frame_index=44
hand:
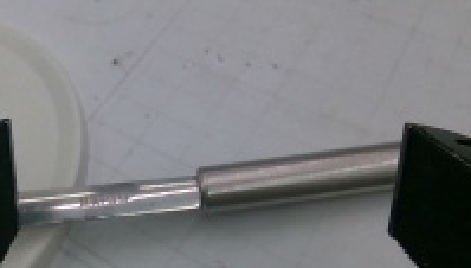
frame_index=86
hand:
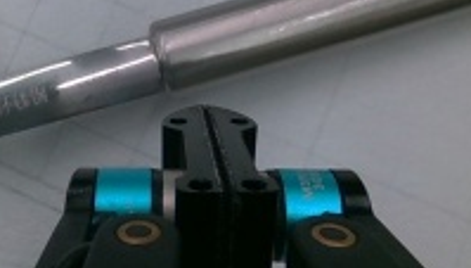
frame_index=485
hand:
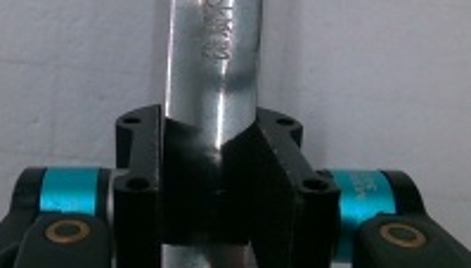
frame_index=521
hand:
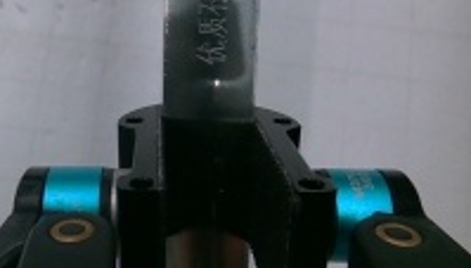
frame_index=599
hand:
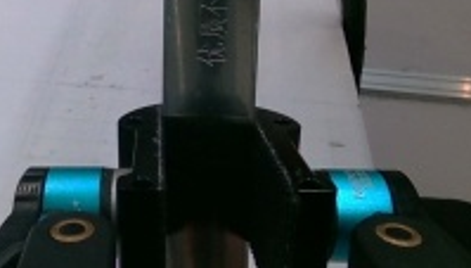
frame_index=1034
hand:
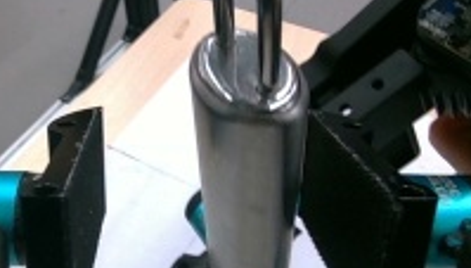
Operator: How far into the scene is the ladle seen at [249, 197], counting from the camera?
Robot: 8.6 cm, roughly.
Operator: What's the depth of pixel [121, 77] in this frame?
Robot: The depth is 61.5 cm.
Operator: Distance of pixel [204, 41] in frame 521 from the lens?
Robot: The depth is 9.9 cm.
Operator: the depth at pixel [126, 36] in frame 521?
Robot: It's 20.1 cm away.
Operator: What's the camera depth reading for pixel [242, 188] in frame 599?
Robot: I'd estimate 10.0 cm.
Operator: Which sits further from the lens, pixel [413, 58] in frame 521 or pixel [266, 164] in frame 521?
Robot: I'd go with pixel [413, 58] in frame 521.
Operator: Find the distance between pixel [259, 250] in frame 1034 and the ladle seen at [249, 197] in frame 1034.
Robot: Straight line: 1.5 cm.
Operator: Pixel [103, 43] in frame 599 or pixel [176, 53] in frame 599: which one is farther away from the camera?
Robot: My answer is pixel [103, 43] in frame 599.
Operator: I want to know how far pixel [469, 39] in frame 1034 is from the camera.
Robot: Its depth is about 12.3 cm.
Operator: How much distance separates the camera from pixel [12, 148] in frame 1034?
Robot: Estimated at 133.1 cm.
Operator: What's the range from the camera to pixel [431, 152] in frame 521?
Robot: Somewhere near 20.6 cm.
